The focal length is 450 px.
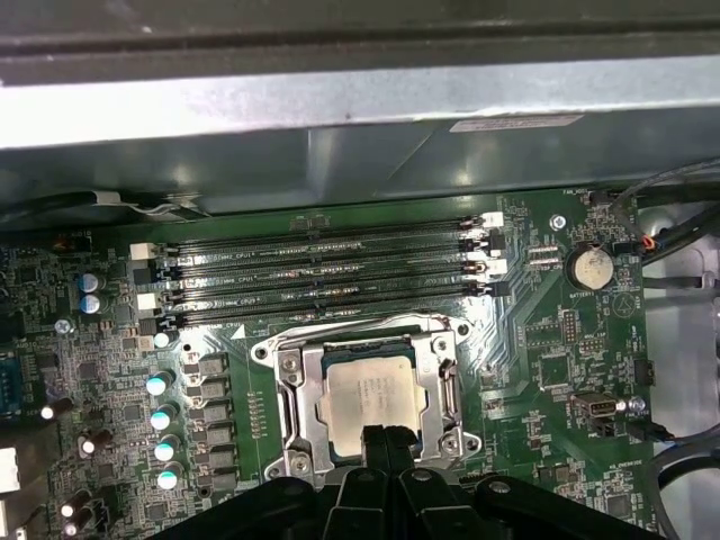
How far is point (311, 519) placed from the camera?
10.3 centimetres

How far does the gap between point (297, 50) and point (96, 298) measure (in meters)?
0.170

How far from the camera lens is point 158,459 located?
7.76 inches

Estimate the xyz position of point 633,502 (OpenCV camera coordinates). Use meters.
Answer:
(0.141, 0.116, 0.225)

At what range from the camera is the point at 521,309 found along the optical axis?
0.214 metres

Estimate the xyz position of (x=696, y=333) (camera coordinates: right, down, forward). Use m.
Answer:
(0.185, 0.032, 0.241)

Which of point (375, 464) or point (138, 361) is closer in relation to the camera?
point (375, 464)

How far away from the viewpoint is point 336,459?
20.0cm

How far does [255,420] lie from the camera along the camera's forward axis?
201 millimetres

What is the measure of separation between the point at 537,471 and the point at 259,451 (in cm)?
13.5

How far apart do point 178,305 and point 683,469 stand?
266mm

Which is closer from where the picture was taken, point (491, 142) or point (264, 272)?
point (491, 142)

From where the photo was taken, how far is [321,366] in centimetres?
19.8

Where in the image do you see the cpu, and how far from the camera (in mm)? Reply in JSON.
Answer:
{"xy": [371, 394], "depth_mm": 199}

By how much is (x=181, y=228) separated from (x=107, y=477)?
114mm

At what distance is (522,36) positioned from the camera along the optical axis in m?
0.056

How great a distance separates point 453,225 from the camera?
20.6 cm

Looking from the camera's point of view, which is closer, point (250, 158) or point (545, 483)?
point (250, 158)
